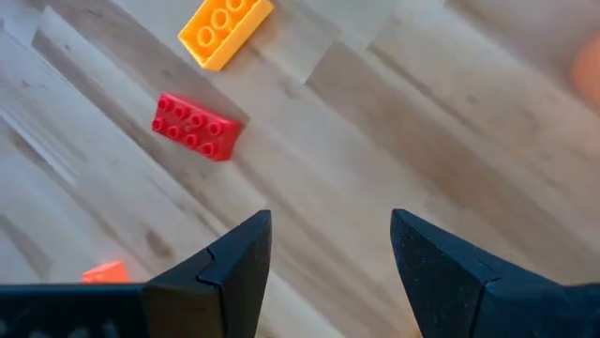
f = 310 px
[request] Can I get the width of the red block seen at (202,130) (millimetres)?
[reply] 32 millimetres
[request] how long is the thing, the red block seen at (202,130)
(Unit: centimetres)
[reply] 6.6 centimetres
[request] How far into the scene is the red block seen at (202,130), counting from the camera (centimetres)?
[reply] 22.8 centimetres
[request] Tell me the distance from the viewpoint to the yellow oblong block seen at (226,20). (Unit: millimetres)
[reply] 207 millimetres
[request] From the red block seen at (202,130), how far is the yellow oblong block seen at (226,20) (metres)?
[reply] 0.079 metres
